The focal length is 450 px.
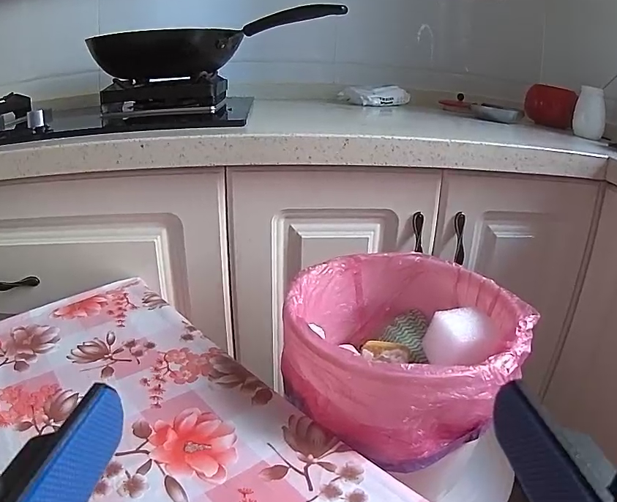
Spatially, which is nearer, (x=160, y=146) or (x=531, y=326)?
(x=531, y=326)

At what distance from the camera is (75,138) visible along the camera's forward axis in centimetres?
55.2

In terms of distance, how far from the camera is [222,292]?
64.4cm

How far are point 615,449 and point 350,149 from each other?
0.649m

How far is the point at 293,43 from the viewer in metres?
1.033

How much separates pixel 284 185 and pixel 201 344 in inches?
9.21

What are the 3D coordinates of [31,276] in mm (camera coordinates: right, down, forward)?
(-429, 38, 604)

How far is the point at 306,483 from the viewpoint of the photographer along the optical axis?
12.30 inches

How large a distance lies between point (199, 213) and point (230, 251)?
7.1 centimetres

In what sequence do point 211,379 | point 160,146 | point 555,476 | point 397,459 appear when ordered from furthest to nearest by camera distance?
point 160,146 → point 211,379 → point 397,459 → point 555,476

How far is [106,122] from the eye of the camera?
62.5cm

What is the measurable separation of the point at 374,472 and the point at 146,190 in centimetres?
44.3

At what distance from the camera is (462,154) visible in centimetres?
56.2

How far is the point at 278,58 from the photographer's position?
1044 mm

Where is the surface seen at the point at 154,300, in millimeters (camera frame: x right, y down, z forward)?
(-199, 64, 559)

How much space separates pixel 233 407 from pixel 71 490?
1.050 ft

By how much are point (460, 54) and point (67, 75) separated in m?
1.031

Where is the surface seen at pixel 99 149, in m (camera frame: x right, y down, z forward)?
(-0.262, -0.128, 0.516)

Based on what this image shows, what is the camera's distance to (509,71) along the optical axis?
43.08 inches

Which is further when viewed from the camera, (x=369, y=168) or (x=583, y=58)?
(x=583, y=58)

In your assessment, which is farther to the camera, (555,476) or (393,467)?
(393,467)

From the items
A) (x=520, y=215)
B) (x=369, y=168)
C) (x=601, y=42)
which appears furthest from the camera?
(x=601, y=42)

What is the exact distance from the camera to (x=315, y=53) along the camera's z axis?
41.23 inches
